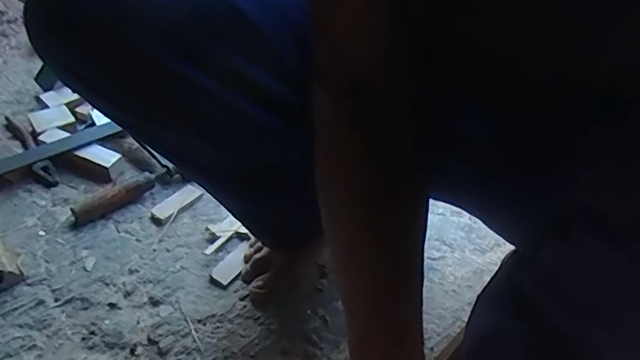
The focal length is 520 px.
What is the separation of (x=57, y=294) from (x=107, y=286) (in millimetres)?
56

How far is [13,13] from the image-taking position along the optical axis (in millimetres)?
1202

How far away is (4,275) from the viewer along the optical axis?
607mm

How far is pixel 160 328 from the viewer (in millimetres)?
598

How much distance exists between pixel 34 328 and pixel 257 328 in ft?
0.823

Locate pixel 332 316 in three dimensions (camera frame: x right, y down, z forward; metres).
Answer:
(0.014, 0.160, 0.614)

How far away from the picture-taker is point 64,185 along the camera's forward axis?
2.509ft

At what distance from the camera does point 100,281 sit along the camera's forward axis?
2.119 ft

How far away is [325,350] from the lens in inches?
22.84

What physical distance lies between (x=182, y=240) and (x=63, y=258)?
0.147m

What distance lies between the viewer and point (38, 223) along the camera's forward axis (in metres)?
0.709

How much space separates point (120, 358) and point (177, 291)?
9.9 centimetres

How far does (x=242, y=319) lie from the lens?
2.005 feet

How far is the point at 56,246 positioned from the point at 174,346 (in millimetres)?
230

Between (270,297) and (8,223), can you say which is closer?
(270,297)

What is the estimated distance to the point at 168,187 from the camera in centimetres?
77.8

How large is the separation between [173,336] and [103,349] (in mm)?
76

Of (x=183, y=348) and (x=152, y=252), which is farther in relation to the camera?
(x=152, y=252)

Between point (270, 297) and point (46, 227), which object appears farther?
point (46, 227)

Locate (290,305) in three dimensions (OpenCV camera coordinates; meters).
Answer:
(-0.035, 0.150, 0.627)

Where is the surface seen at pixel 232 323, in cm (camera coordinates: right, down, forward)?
(-10.1, 16.6, 60.6)
